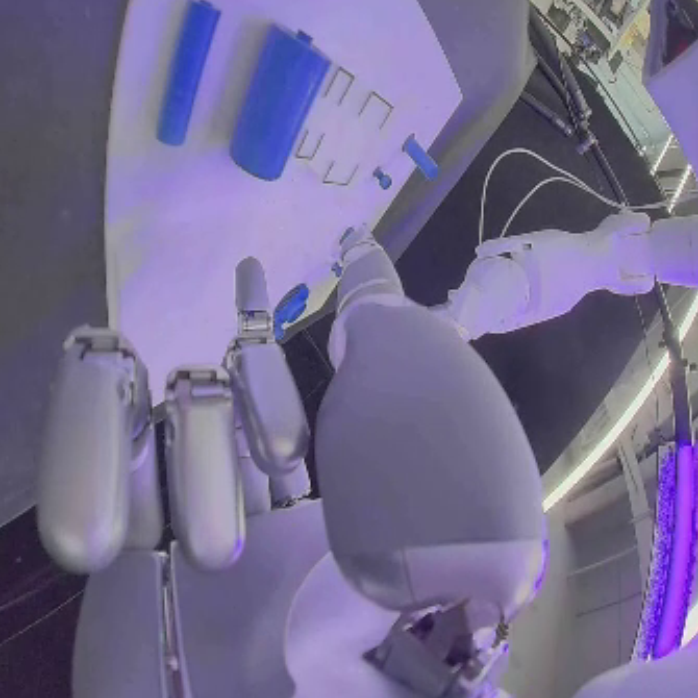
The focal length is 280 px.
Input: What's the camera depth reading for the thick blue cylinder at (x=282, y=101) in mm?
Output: 113
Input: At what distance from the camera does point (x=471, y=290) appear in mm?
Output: 396
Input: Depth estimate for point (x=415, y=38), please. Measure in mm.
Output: 172
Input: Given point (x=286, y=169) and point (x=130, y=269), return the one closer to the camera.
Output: point (x=130, y=269)
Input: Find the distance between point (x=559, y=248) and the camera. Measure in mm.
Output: 372
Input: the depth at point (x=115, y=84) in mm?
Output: 65
